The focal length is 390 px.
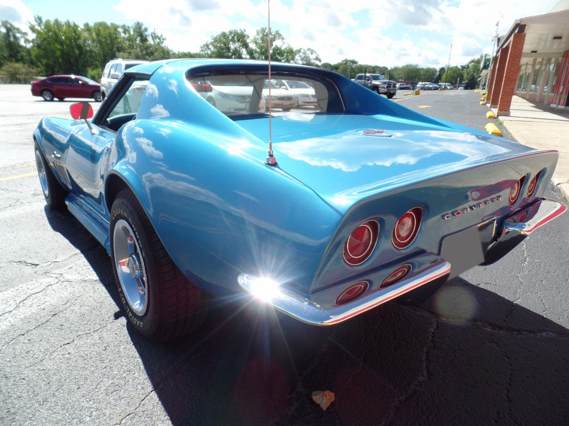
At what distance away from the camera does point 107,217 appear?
2523 millimetres

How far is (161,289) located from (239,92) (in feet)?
4.23

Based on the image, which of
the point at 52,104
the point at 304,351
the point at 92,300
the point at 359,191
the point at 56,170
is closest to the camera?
the point at 359,191

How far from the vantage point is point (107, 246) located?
7.82 feet

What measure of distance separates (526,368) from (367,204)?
1.36 metres

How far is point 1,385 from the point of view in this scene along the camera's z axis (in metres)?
1.77

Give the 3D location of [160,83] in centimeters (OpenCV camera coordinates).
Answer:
(-69, -72, 216)

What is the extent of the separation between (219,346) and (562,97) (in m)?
22.1

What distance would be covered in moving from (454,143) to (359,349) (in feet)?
3.86

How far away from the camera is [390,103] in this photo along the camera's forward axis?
2.89 m

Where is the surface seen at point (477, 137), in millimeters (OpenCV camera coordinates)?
(1110, -438, 2244)

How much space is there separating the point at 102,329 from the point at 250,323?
83 centimetres

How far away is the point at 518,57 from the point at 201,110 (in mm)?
15412

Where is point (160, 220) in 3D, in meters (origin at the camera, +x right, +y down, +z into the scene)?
(-0.56, 0.03, 1.75)

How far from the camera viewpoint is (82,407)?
1.66m

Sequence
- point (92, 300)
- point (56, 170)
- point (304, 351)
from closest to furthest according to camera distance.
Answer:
1. point (304, 351)
2. point (92, 300)
3. point (56, 170)

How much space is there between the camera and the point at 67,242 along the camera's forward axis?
130 inches

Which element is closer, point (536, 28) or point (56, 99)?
point (536, 28)

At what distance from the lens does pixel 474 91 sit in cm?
4756

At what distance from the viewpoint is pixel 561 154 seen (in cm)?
713

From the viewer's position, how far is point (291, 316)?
1.29 m

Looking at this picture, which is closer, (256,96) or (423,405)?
(423,405)

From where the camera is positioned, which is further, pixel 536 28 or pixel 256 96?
pixel 536 28
